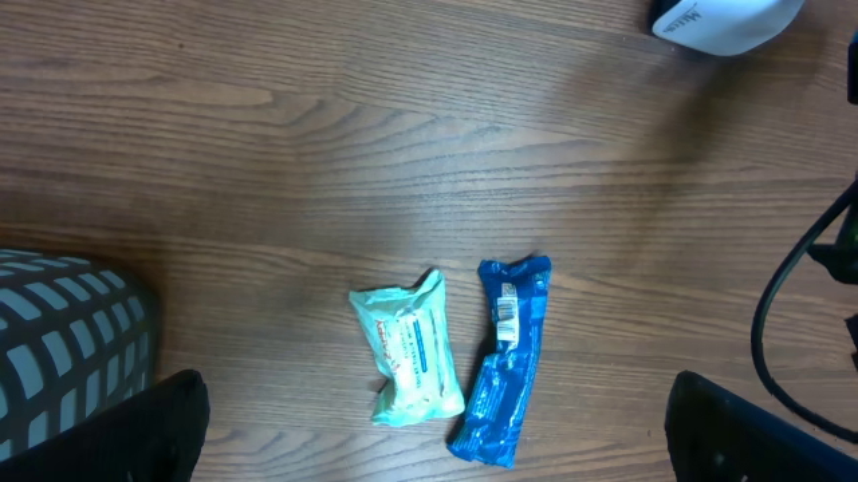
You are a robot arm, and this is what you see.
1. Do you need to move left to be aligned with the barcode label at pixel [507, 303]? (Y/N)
N
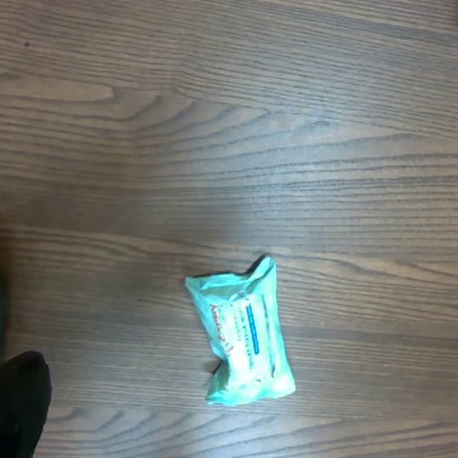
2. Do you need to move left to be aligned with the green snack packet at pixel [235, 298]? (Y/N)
Y
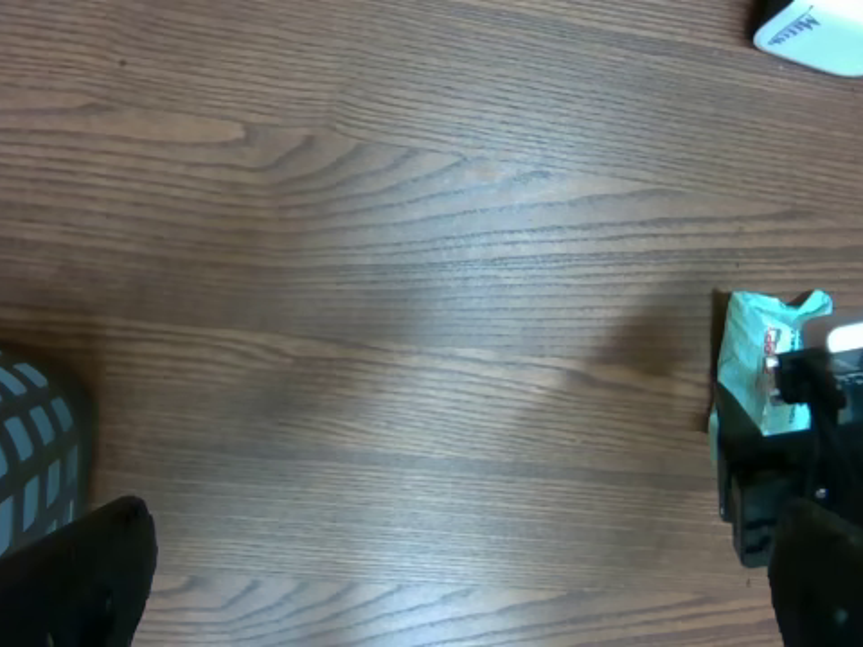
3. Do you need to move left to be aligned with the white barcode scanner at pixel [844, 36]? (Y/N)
N
